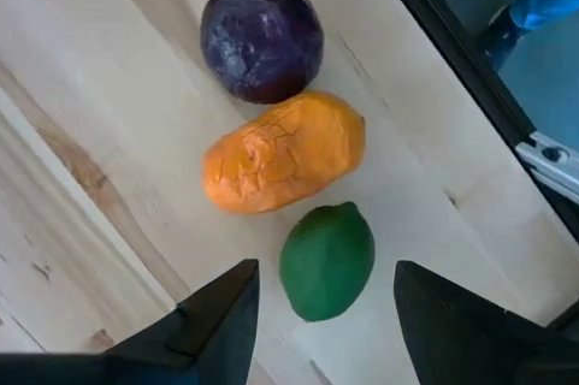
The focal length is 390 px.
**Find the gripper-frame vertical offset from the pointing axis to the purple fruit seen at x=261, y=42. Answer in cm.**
up: 6.8 cm

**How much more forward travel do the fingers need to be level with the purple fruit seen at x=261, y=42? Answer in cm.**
about 10.3 cm

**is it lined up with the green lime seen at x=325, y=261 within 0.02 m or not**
no

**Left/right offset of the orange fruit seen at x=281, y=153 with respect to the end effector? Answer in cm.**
left: 1.9 cm

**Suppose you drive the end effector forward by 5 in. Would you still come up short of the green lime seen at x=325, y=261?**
no

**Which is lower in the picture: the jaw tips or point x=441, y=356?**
point x=441, y=356

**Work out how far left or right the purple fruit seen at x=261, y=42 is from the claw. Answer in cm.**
left: 2.8 cm

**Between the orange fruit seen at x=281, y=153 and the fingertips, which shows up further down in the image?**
the fingertips

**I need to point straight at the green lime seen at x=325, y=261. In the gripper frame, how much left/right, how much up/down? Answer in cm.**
right: 0.3 cm; down: 3.6 cm

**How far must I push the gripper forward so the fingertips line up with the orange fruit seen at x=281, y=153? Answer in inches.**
about 3.4 in

